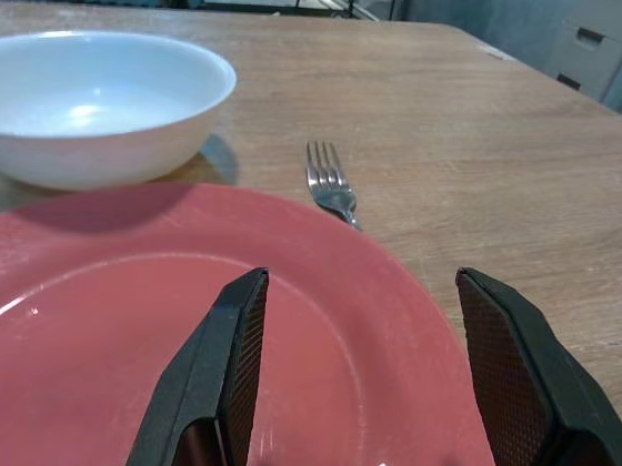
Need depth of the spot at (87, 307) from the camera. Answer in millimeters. About 166 mm.
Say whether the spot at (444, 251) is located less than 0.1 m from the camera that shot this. no
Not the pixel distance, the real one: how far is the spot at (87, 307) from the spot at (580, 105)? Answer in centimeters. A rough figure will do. I get 46 cm.
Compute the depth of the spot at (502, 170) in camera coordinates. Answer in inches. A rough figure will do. Estimated at 12 in.
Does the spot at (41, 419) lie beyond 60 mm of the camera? yes
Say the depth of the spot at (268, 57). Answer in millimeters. Approximately 436 mm.
